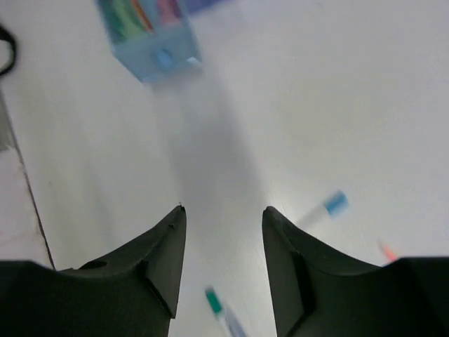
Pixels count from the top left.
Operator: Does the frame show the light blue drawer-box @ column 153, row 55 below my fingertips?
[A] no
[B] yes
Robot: [A] no
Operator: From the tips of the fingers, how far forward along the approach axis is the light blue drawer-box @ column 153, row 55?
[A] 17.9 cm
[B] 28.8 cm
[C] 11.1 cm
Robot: [A] 17.9 cm
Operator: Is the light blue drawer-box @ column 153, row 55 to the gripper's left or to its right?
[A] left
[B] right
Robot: [A] left
